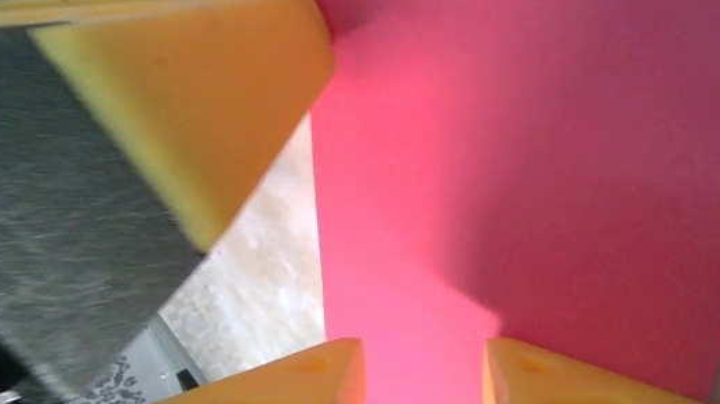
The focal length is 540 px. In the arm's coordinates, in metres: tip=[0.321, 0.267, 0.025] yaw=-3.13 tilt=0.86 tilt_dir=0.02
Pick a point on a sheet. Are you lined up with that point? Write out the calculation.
Sheet: at (574, 71)
Going straight down, the gripper lands at: (485, 323)
Gap right in the image ≈ 0.014 m
Gap up in the image ≈ 0.052 m
Image right, in the arm's axes = (cos(yaw), sin(yaw)) = (cos(-3.13), sin(-3.13)) = (-1.000, -0.012)
Image up, in the arm's axes = (-sin(yaw), cos(yaw)) = (0.012, -1.000)
Move = gap right × image right + gap up × image up = 0.014 × (-1.000, -0.012) + 0.052 × (0.012, -1.000) = (-0.013, -0.052) m
New position = tip + move = (0.321, 0.267) + (-0.013, -0.052) = (0.308, 0.215) m
Length of the move = √((-0.013)² + (-0.052)²) = 0.054 m
Lined up (within 0.02 m)? 0.054 ≥ 0.02, so no
